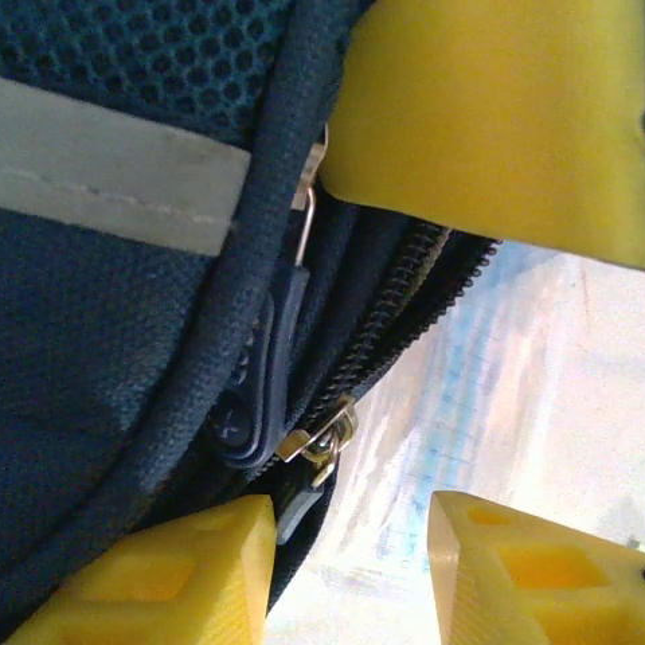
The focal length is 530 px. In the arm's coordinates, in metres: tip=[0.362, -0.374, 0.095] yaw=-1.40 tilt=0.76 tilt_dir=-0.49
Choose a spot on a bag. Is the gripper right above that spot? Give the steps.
Bag: pixel (110, 386)
Going straight down, the gripper lands at: (225, 467)
Gap right in the image: about -0.043 m
Gap up in the image: about 0.024 m
Image right, in the arm's axes = (cos(yaw), sin(yaw)) = (cos(-1.40), sin(-1.40)) = (0.170, -0.985)
Image up, in the arm's axes = (-sin(yaw), cos(yaw)) = (0.985, 0.170)
Move = gap right * image right + gap up * image up = -0.043 * (0.170, -0.985) + 0.024 * (0.985, 0.170) = (0.016, 0.046) m
New position = tip + move = (0.362, -0.374) + (0.016, 0.046) = (0.378, -0.328) m
Length of the move = sqrt(0.016^2 + 0.046^2) = 0.049 m
Lined up (within 0.02 m)? 0.049 >= 0.02, so no
